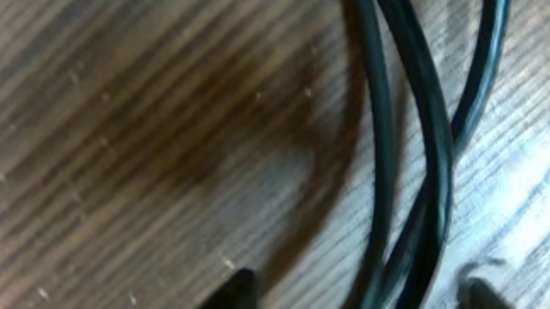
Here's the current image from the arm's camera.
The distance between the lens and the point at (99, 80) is 4.5 inches.
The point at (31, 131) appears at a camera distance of 4.6 inches.
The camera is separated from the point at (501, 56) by 4.5 inches.
